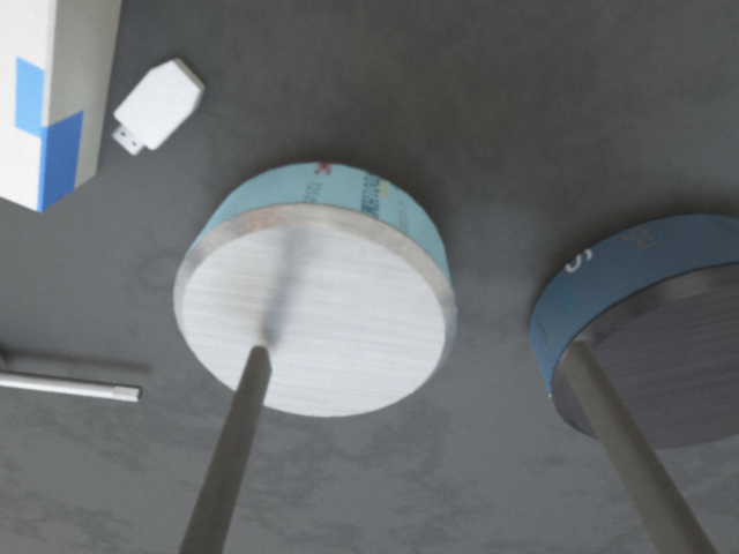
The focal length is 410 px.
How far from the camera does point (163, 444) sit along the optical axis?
0.23 meters

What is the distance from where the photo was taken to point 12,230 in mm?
145

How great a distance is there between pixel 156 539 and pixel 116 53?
33.0 cm

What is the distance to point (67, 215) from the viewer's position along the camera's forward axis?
0.460 ft

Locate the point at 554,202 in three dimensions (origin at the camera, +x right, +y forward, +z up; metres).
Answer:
(0.059, 0.132, 0.024)

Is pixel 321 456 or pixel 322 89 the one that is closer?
pixel 322 89

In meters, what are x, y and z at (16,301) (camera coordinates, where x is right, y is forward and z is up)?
(-0.141, 0.165, -0.010)

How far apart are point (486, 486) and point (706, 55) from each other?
0.23 metres

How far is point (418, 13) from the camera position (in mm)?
102

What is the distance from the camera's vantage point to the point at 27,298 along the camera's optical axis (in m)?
0.16

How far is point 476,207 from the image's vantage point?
0.438 feet

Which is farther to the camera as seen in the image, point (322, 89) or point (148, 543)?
point (148, 543)

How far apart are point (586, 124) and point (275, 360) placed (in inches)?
4.53

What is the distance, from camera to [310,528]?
28.2cm

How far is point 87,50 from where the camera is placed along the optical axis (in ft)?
0.32

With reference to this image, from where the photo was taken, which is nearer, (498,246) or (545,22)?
(545,22)

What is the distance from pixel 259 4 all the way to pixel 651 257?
126 mm
